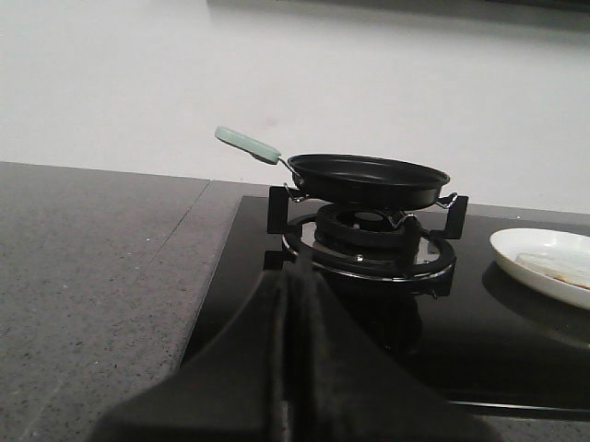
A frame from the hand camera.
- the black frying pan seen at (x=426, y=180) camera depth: 0.493 m
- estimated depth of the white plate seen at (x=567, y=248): 0.511 m
